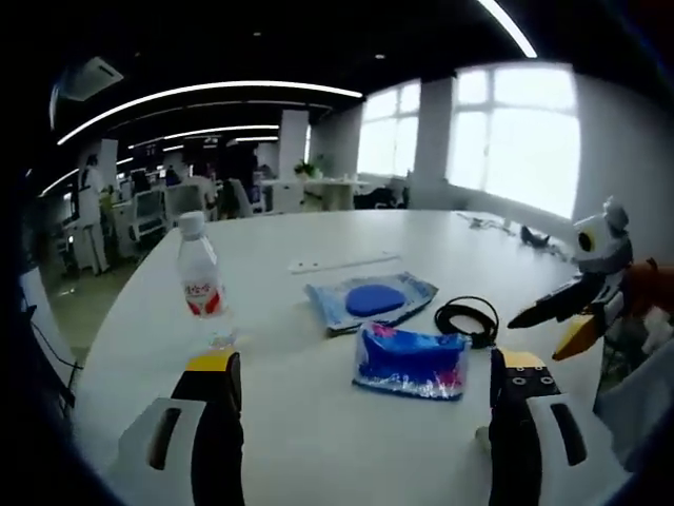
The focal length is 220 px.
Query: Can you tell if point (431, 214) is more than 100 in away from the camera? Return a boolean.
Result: false
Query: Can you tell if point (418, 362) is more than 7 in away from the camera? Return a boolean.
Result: true
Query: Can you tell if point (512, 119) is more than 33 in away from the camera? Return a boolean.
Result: true
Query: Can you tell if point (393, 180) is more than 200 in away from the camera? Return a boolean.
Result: false
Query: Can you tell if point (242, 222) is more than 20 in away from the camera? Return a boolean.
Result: true
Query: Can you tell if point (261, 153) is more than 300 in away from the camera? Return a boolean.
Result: false
